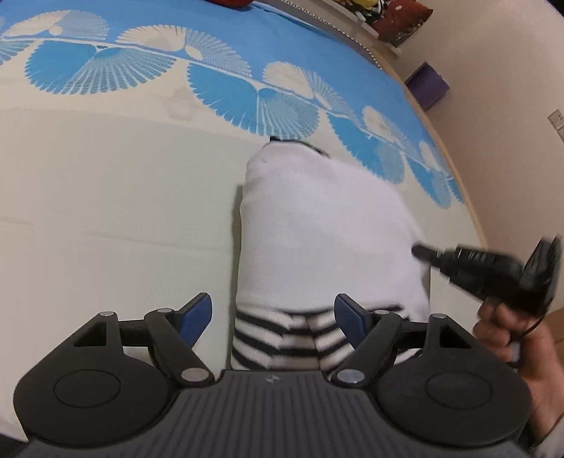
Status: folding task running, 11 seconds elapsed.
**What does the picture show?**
A bundled piece of white fabric with black-and-white stripes lies on a pale surface in front of a black gripper.

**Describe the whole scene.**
A white cloth item with black-and-white striped parts lies on a pale surface that has a blue and white fan-patterned border. A black gripper reaches in from the bottom, and another dark device is at the right edge, near the cloth. Some colourful items are partly visible near the top right.

**Pick the nearer of the spot at column 184, row 142 and the point seen at column 105, row 211. Use a full sentence.**
Of the spot at column 184, row 142 and the point seen at column 105, row 211, the one in front from the camera's view is the point seen at column 105, row 211.

**Is the camera more than 30mm away from the spot at column 160, row 333? Write 1 for yes and 0 for no.**
1

**Identify whichever of the spot at column 181, row 246 and the spot at column 437, row 105 lies farther from the camera. Use a full sentence.**
In this photo, of the spot at column 181, row 246 and the spot at column 437, row 105, the more distant one is the spot at column 437, row 105.

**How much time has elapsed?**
11 seconds

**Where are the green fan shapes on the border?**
The fan shapes are blue and white, along the top.

